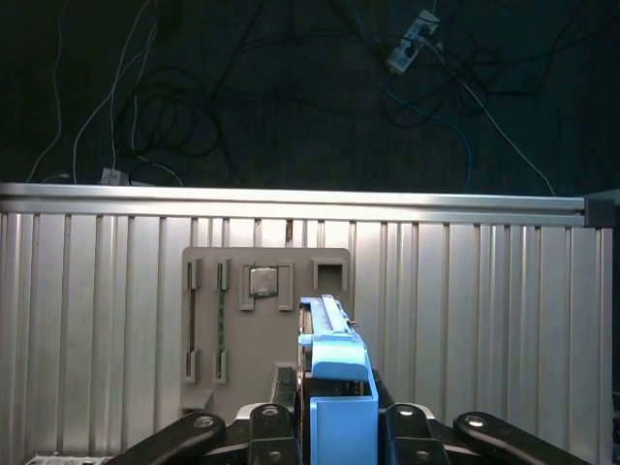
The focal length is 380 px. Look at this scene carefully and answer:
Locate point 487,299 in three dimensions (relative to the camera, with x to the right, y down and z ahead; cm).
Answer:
(22.7, 7.9, 48.7)

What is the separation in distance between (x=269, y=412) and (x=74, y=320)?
0.471m

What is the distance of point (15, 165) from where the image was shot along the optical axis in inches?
52.21

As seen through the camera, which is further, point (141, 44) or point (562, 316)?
point (141, 44)

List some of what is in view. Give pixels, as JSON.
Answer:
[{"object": "disk", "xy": [334, 339]}]

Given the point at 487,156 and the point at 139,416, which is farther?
the point at 487,156

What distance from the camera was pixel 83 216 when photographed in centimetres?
47.9

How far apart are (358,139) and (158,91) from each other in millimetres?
720

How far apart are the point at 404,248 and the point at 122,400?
0.402 m

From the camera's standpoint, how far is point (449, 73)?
1.337m

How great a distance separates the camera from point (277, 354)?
1.547 ft

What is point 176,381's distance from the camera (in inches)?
18.75

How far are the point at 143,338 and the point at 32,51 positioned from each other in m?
1.403

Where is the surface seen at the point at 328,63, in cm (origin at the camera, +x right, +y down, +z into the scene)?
(6.6, -60.8, 133.0)

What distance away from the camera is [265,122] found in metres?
1.325

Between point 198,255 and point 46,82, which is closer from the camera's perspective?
point 198,255

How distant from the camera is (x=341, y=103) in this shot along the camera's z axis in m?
1.331

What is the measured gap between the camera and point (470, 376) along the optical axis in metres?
0.483
